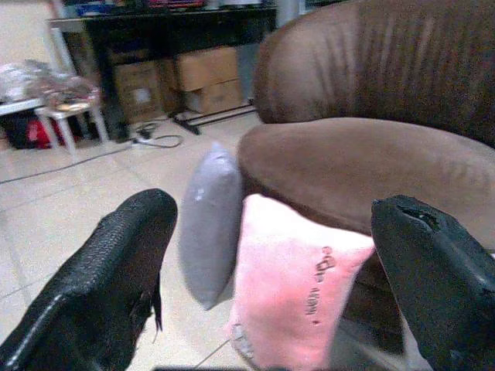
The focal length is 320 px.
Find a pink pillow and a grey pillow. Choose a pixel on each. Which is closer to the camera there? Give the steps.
Pink pillow: at (299, 264), depth: about 56.2 cm
Grey pillow: at (212, 205), depth: about 75.4 cm
Depths: 56.2 < 75.4
Closer to the camera: pink pillow
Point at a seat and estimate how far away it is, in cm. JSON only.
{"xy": [379, 86], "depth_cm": 94.8}
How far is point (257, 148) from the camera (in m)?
0.816
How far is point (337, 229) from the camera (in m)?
0.567
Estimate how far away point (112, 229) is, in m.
0.071
